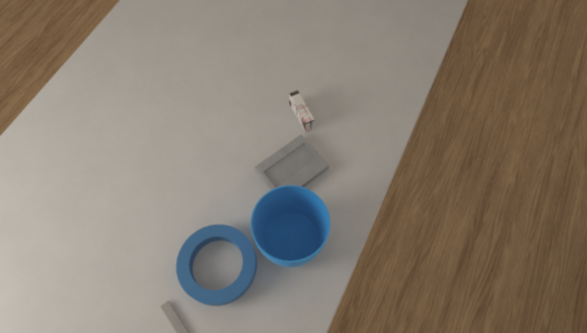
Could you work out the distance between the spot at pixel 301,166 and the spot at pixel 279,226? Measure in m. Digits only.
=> 0.103
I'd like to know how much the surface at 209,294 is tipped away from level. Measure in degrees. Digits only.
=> 0
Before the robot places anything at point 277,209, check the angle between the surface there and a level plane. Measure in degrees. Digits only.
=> 80
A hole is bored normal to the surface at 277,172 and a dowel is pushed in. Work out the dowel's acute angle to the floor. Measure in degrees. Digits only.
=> 90
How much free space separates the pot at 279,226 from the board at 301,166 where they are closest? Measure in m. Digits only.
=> 0.012
